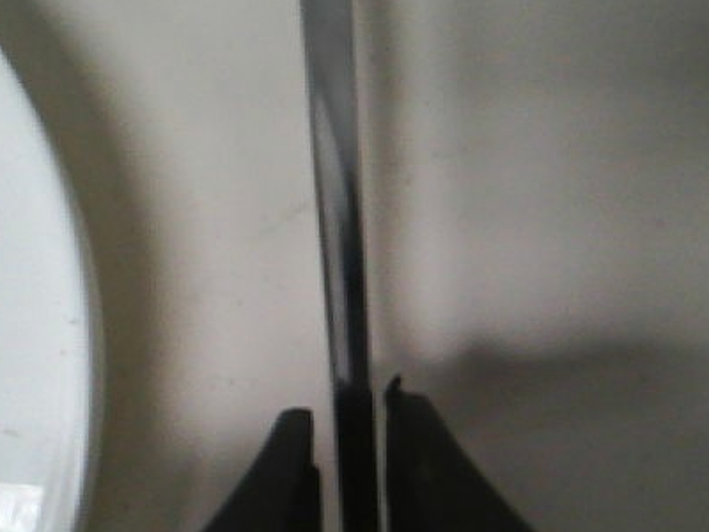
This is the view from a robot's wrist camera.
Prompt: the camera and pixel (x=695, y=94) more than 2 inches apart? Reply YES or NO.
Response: YES

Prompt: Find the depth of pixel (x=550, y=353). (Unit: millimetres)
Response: about 133 millimetres

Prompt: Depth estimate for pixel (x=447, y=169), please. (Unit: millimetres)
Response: about 138 millimetres

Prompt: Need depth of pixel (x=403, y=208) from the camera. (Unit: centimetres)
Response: about 13.9 centimetres

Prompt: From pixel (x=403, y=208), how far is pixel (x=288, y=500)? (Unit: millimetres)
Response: about 62 millimetres

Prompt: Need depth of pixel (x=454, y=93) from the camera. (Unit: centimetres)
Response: about 13.9 centimetres

